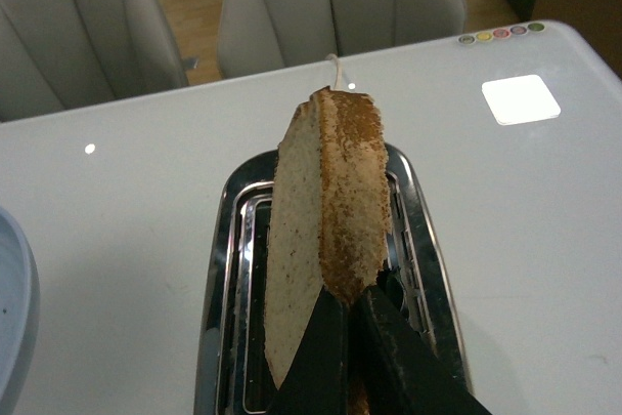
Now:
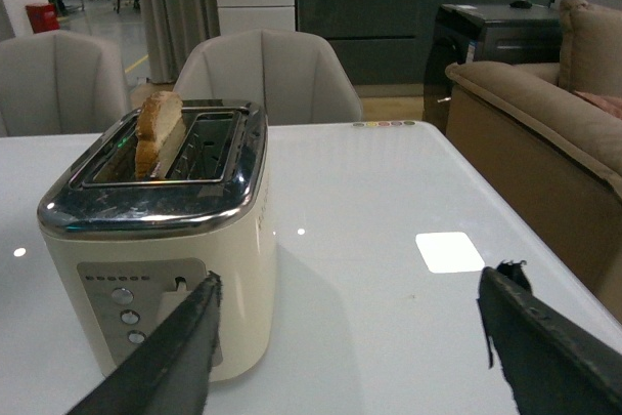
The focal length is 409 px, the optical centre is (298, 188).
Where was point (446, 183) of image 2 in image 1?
[607, 141]
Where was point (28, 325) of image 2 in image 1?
[167, 403]
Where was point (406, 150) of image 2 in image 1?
[540, 80]
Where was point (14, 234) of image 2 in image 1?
[111, 268]
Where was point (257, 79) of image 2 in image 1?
out of view
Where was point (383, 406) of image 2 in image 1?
out of view
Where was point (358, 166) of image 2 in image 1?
[481, 119]
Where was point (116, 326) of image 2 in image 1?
out of view
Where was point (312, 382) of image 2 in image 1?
out of view
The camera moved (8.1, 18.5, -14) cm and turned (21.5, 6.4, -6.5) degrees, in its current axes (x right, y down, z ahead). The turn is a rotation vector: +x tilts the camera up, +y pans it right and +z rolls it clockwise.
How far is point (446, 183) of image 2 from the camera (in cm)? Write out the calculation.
Same point in image 1: (607, 141)
Lens distortion: small
Without the rotation = (607, 141) rotated by (-21.5, -6.4, 6.5) degrees = (546, 327)
Disparity in y = 327 - 183 = 144 px
Pixels from centre = 327 - 188 = 139 px
Depth = (focal length * move down - pixels from centre * move ahead) / disparity = (409 * 18.5 - 139 * (-14)) / 144 = (7566.5 - (-1946)) / 144 = 9512.5 / 144 = 66.1 cm
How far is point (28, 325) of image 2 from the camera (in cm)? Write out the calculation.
Same point in image 1: (167, 403)
Lens distortion: small
Without the rotation = (167, 403) rotated by (-21.5, -6.4, 6.5) degrees = (10, 656)
Disparity in y = 656 - 325 = 331 px
Pixels from centre = 656 - 188 = 468 px
Depth = (focal length * move down - pixels from centre * move ahead) / disparity = (409 * 18.5 - 468 * (-14)) / 331 = (7566.5 - (-6552)) / 331 = 14118.5 / 331 = 42.7 cm
